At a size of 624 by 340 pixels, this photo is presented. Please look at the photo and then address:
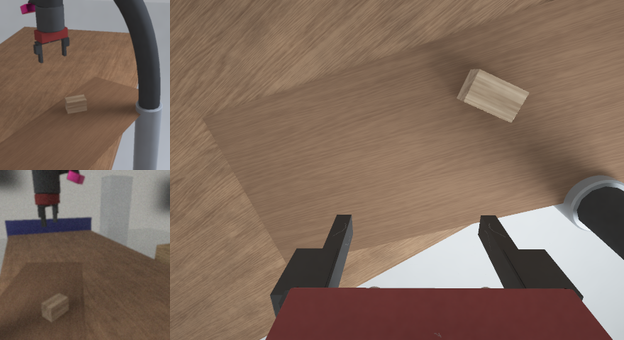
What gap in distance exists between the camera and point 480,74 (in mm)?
289

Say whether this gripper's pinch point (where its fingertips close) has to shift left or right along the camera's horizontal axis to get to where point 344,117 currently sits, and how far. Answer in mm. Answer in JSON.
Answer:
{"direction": "left", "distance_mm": 86}

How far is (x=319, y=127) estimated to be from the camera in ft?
1.19

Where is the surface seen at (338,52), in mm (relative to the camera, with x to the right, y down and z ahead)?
(-77, -156, 326)

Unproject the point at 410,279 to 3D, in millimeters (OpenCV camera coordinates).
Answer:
(82, 648, 1462)

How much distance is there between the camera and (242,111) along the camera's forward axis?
35.7cm

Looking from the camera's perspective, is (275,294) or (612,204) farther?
(612,204)

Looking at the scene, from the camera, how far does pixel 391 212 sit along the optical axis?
16.19 inches

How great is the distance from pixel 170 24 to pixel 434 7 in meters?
0.34

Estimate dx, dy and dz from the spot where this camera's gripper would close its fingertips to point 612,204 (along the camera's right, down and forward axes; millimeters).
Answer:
(273, 16, 188)

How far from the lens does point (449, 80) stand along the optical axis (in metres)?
0.33

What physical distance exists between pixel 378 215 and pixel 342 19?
28.7 cm

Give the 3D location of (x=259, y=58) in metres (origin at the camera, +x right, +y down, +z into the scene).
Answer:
(-0.184, -0.150, 0.332)

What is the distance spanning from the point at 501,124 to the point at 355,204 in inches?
10.02

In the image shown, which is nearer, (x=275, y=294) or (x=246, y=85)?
(x=275, y=294)

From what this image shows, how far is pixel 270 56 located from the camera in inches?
13.03

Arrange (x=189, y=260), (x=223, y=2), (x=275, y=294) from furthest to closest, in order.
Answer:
1. (x=189, y=260)
2. (x=223, y=2)
3. (x=275, y=294)

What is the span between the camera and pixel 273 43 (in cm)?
32.5

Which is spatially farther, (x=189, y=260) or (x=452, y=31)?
(x=189, y=260)

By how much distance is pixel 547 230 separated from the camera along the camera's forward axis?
4.291 feet

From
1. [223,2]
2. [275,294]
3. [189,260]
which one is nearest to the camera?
[275,294]

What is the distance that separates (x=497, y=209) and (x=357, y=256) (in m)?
0.26

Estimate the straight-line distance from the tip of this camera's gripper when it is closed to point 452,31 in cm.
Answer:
27.7

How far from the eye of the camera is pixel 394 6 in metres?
0.30

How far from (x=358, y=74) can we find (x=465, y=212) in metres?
0.27

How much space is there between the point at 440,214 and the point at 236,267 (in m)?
0.40

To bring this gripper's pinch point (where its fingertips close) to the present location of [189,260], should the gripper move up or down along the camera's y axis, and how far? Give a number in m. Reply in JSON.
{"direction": "down", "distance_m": 0.140}
